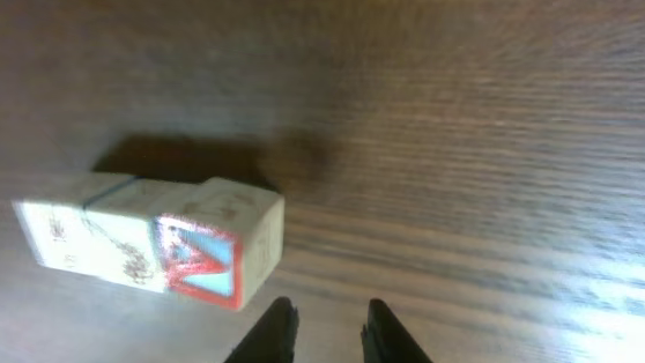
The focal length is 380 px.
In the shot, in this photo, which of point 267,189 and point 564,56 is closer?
point 564,56

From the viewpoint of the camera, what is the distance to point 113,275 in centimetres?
13.9

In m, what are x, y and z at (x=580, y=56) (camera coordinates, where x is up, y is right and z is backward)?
(0.032, 0.066, -0.094)

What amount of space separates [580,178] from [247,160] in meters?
0.107

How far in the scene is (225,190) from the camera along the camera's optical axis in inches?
5.41

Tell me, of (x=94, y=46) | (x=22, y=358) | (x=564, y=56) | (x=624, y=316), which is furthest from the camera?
(x=22, y=358)

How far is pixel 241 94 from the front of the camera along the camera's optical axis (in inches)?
5.09

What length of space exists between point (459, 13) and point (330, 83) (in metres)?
0.042

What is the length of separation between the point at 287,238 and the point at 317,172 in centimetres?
3.2

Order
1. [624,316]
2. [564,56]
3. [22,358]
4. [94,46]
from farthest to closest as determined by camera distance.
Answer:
[22,358] → [94,46] → [624,316] → [564,56]

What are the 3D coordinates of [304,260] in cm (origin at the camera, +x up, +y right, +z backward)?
(-3.1, -0.7, -14.8)

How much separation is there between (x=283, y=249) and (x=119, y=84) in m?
0.090

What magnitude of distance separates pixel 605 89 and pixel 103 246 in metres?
0.163

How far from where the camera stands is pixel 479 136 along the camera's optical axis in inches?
4.32

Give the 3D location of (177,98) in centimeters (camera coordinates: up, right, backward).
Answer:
(3.1, -5.4, -13.9)

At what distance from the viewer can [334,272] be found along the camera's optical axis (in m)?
0.146

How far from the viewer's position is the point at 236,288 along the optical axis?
0.121 m

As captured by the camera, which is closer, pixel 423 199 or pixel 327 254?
pixel 423 199

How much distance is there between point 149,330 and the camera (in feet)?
0.661

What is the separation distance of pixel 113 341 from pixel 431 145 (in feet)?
0.698

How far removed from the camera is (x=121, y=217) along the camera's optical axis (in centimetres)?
12.5

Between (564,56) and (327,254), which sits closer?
(564,56)

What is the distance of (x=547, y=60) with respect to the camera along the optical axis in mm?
97
